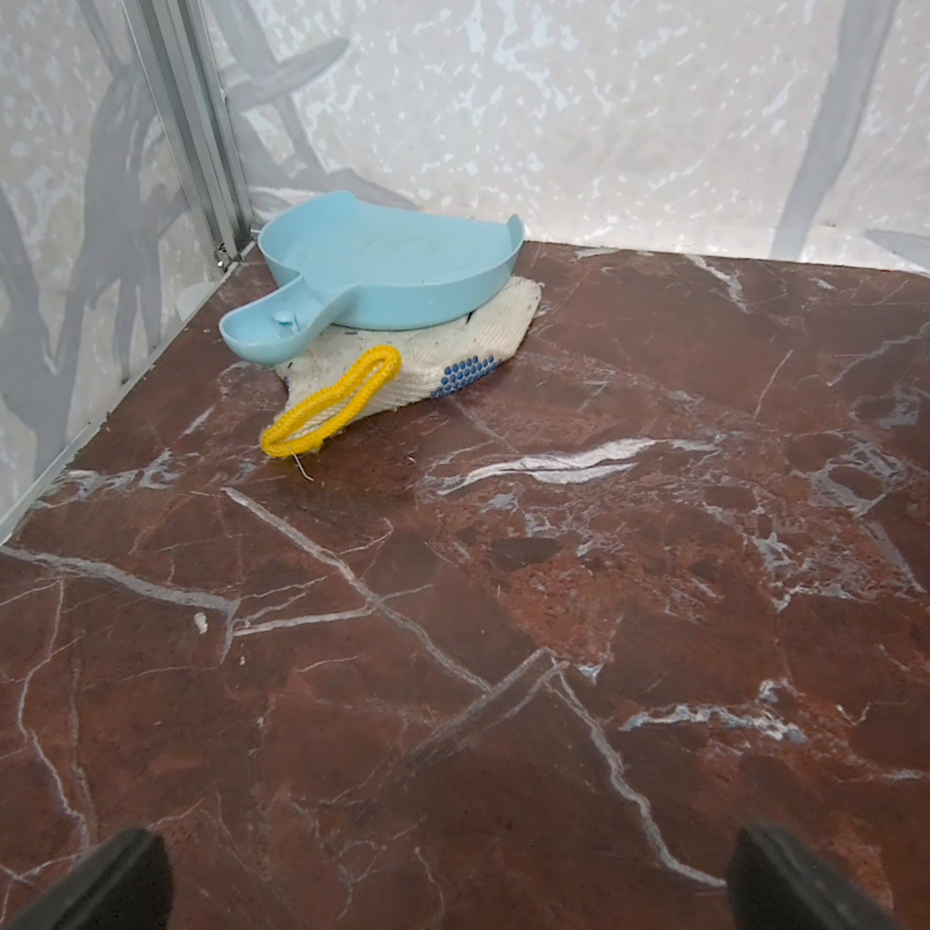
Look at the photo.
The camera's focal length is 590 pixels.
Q1. what correction lines the end effector up with the white glove at (430, 362)? horizontal and vertical
A1. Correction is 0.008 m to the left and 0.021 m up.

Q2. Which way should you move, and how far in each direction, so you point directly at the blue dustpan at (383, 265)?
A2. Adjust 0.037 m to the left and 0.056 m up.

Q3. Along the approach vector, what's the offset from the TCP to the white glove at (430, 362)?
A3. Roughly 0.233 m.

Q4. How far should I advance the hand so its fingertips are level with the blue dustpan at (383, 265)?
A4. 0.312 m in the pointing direction.

